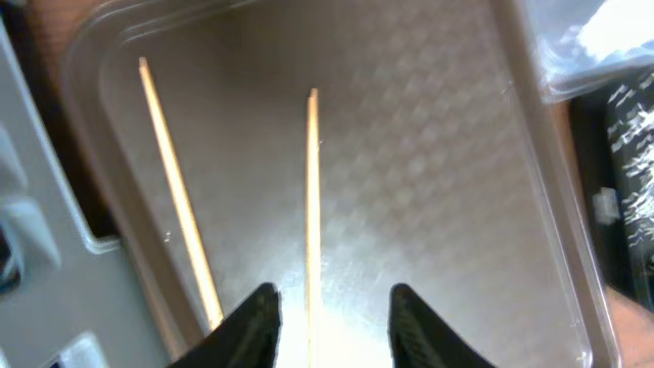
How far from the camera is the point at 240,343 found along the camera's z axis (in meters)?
0.065

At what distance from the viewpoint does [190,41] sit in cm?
21.1

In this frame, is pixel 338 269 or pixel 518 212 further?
pixel 518 212

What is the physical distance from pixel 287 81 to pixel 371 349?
20.3 centimetres

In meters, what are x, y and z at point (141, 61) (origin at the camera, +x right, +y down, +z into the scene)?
(-0.118, -0.077, 0.207)

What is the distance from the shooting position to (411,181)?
0.243m

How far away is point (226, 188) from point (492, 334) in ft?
0.769

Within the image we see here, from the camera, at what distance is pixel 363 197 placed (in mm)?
238

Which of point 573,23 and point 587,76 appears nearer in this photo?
point 573,23

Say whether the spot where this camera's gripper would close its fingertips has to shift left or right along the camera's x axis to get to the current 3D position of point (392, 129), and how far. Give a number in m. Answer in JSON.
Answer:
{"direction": "right", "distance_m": 0.046}

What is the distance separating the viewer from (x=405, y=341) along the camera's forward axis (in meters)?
0.073

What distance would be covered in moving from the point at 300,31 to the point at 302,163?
0.089 meters

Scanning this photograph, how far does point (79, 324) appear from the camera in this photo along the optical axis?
156 mm

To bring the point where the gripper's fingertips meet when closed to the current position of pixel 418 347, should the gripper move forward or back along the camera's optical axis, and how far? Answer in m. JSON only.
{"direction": "back", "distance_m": 0.032}

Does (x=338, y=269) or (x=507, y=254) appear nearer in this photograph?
(x=338, y=269)

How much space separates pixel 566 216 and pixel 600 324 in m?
0.100

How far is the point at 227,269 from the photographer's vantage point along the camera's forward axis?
22.5 cm

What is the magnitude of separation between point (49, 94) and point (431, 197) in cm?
25.7

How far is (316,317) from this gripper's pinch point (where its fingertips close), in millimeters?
156

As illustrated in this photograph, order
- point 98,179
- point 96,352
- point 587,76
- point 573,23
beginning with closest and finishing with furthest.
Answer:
point 96,352
point 98,179
point 573,23
point 587,76

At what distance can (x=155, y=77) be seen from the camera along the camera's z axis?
0.686ft

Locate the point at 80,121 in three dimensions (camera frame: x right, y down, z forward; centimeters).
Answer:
(-15.3, -3.9, 20.2)

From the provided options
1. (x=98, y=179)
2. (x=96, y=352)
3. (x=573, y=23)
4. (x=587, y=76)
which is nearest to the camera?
(x=96, y=352)

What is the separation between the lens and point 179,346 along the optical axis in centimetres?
22.2

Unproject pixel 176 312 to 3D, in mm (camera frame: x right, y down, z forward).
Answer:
(-103, 85, 221)

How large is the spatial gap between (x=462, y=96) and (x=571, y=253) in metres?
0.158

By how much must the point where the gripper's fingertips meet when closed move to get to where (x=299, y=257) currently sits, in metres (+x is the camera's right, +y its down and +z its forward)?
(-0.020, 0.017, 0.138)
